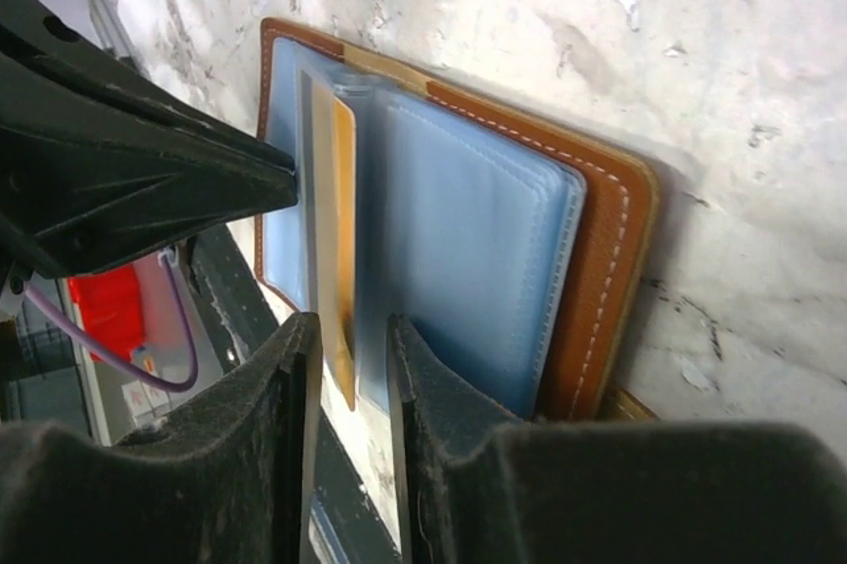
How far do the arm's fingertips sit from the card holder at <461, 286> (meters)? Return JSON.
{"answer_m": 0.038}
